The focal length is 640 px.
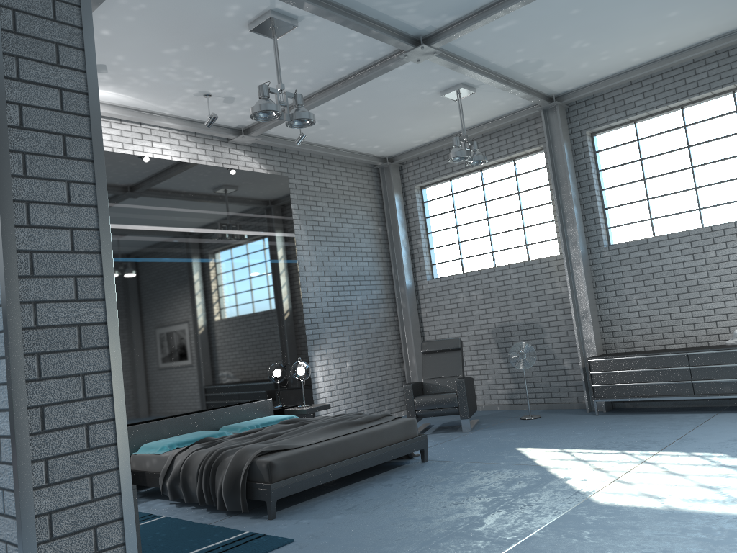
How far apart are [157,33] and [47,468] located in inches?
180

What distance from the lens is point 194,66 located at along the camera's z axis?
20.0 feet

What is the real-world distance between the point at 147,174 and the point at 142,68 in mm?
1329

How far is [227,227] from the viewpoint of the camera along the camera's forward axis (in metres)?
7.67

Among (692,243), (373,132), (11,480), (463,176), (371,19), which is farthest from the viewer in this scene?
(463,176)

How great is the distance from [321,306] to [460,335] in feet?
7.13

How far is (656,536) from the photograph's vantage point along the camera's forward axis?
3.40m

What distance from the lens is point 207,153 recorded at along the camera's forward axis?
7804mm

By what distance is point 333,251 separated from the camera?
9.16 meters

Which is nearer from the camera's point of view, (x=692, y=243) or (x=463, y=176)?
(x=692, y=243)

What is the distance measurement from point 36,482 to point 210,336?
561 cm

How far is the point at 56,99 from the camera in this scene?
1919mm

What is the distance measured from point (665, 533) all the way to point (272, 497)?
104 inches

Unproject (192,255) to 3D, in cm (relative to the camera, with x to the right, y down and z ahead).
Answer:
(-200, -23, 725)

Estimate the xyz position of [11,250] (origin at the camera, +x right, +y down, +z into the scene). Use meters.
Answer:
(-0.98, -0.07, 1.75)

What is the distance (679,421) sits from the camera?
6549 millimetres

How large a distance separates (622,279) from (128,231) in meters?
5.79

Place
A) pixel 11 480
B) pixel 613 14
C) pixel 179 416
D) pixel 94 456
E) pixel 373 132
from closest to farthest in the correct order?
pixel 11 480 → pixel 94 456 → pixel 613 14 → pixel 179 416 → pixel 373 132

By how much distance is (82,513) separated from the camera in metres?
1.79

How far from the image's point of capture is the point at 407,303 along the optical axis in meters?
9.74

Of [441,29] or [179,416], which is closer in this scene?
[441,29]

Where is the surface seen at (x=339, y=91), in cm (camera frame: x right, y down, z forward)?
(-31, -198, 685)

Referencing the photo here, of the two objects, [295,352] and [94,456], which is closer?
[94,456]
